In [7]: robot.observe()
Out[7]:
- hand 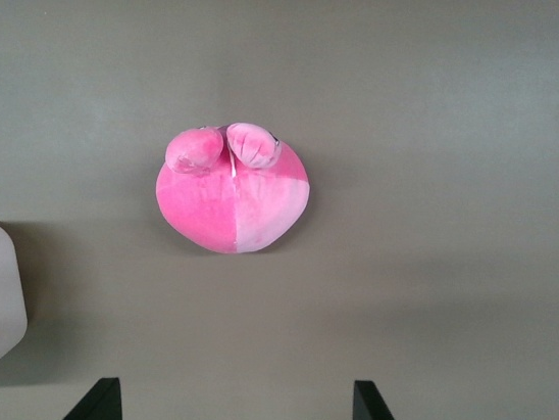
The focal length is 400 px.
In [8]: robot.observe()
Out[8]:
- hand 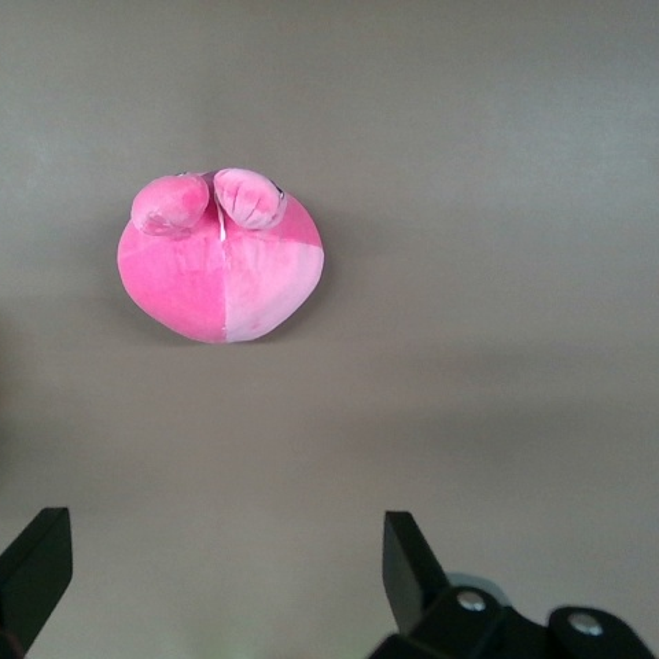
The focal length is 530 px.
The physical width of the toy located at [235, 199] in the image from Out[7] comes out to 18.4 centimetres.
